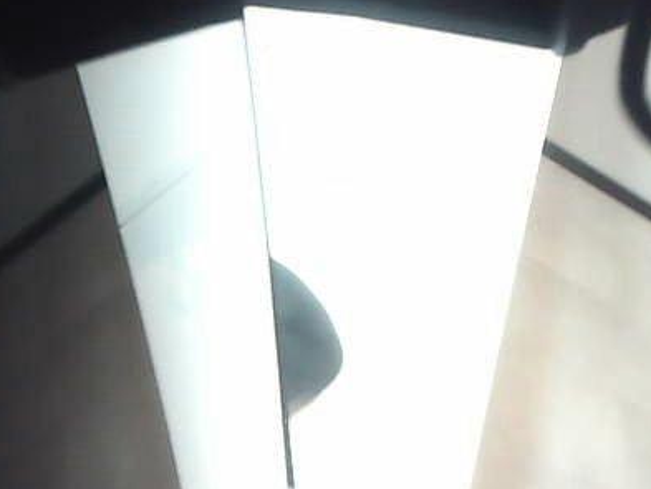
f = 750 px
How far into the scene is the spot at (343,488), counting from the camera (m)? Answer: 0.35
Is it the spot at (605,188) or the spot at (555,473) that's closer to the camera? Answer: spot at (555,473)
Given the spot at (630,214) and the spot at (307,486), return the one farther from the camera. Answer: spot at (630,214)
